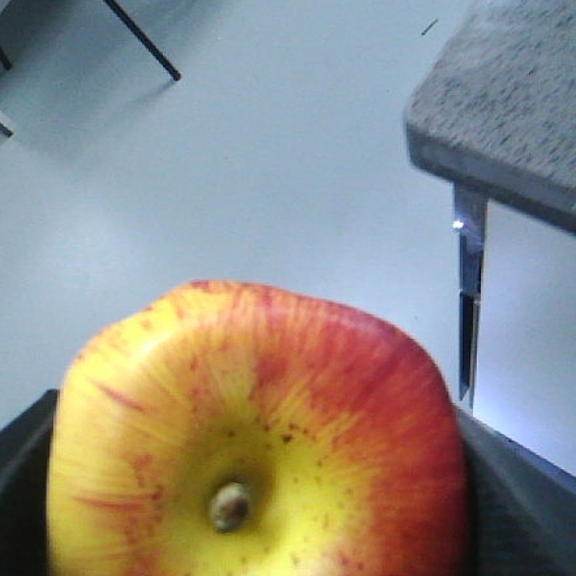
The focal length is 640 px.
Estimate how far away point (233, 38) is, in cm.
149.1
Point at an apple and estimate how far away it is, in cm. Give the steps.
Pixel: (258, 447)
Edges: (52, 446), (461, 446)
Size in pixels = 461 - 52 = 409 px
Real size: about 5.8 cm
Distance = focal length * real size / size in pixels = 640 * 5.8 / 409 = 9.1 cm
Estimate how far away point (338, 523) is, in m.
0.089
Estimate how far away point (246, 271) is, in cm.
127.8
